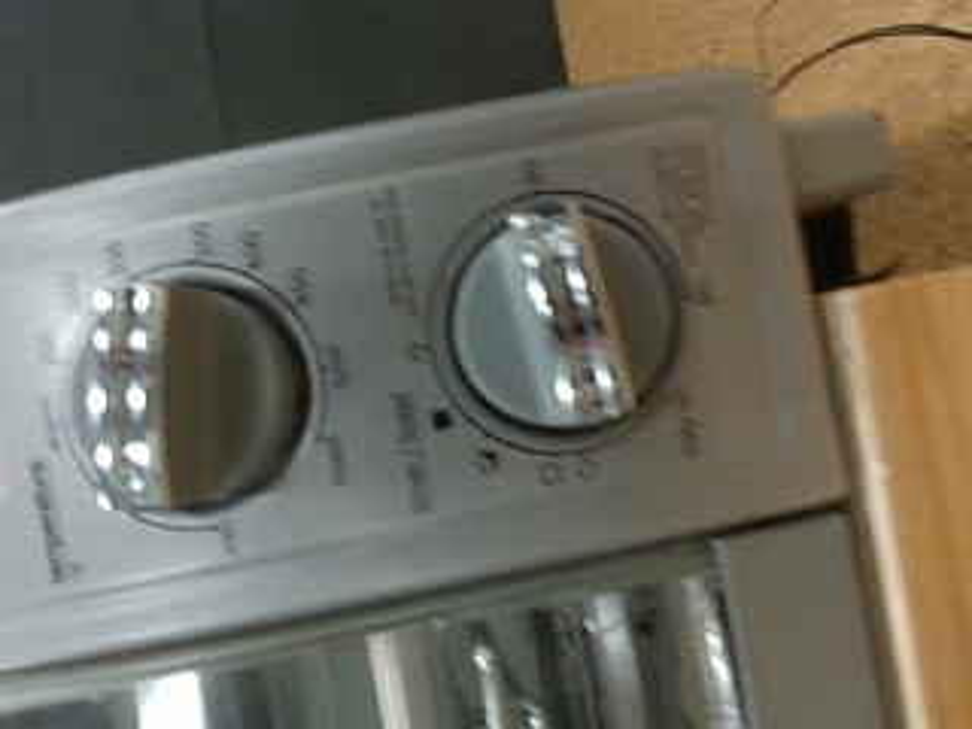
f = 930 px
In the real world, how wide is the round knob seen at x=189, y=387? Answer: Probably around 36 mm.
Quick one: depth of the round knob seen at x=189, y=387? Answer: About 137 mm from the camera.
